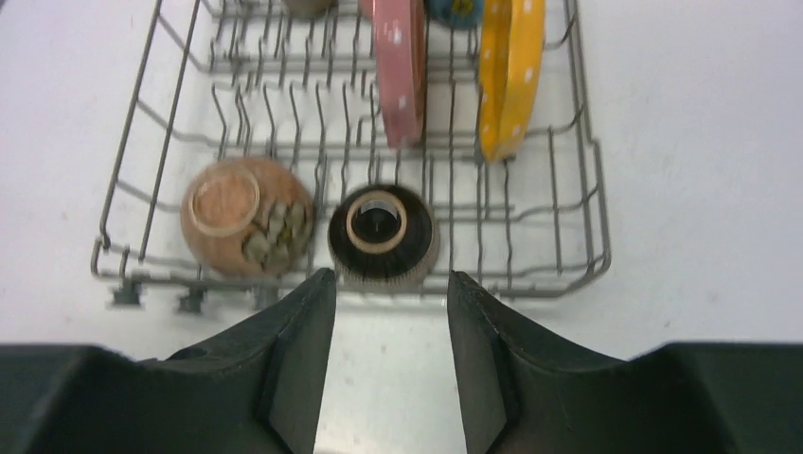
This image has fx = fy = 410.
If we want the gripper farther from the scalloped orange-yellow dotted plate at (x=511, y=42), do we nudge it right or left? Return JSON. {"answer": "left"}
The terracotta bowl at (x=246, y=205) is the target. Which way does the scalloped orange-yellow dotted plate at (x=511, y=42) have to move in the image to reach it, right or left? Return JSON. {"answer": "left"}
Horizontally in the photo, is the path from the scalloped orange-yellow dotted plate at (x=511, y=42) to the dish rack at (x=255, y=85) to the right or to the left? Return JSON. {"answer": "left"}
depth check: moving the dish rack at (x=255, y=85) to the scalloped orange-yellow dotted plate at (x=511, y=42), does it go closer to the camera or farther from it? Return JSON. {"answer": "closer"}
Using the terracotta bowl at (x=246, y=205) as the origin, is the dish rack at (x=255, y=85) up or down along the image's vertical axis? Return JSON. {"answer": "up"}
